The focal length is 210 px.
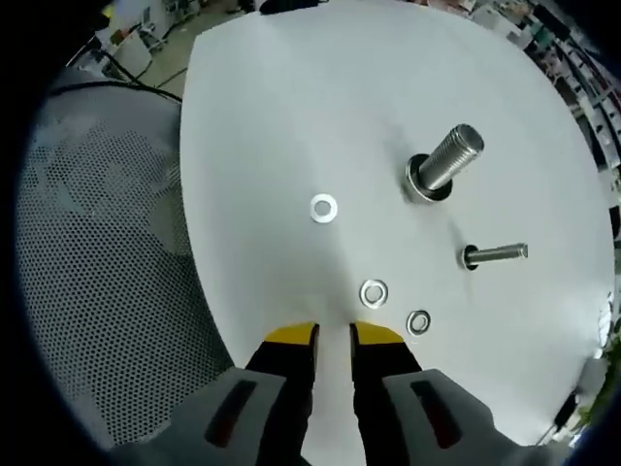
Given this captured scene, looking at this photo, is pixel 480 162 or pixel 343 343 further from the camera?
pixel 480 162

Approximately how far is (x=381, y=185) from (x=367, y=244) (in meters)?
0.044

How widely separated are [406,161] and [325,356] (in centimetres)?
15.5

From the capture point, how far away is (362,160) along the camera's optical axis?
145 millimetres

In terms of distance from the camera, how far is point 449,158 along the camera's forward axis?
91mm

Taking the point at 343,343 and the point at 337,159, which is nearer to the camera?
the point at 343,343

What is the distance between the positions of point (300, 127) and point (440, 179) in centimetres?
11.2

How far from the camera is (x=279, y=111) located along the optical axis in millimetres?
153

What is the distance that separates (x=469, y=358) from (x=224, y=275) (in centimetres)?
20.9

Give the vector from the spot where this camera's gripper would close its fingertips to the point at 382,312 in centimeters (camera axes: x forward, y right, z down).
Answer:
(0.0, 2.6, -0.2)

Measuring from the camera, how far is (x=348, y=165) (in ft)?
0.473

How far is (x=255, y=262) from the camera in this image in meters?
0.133

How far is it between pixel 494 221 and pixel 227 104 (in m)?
0.274

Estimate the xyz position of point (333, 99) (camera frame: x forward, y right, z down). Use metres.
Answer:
(0.155, 0.006, -0.119)

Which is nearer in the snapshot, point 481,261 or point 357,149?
point 481,261

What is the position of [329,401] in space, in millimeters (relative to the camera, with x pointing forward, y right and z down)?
(116, 2, 125)

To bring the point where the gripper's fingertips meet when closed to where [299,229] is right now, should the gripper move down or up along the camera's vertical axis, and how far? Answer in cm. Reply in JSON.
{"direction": "up", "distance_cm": 5.8}

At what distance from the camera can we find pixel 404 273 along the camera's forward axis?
0.433 feet

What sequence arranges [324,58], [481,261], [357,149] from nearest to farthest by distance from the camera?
1. [481,261]
2. [357,149]
3. [324,58]

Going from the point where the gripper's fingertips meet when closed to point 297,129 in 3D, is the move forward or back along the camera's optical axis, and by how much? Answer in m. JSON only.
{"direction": "forward", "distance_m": 0.022}

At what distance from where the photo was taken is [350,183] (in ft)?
0.465

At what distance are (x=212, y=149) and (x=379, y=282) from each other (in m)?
0.172

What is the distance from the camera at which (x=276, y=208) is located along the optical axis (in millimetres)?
139

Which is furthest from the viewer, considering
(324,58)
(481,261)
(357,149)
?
(324,58)

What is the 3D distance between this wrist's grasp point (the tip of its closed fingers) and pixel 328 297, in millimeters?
17

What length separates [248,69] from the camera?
0.545 ft

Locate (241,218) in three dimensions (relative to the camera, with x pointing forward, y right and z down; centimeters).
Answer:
(13.8, -6.1, -1.0)
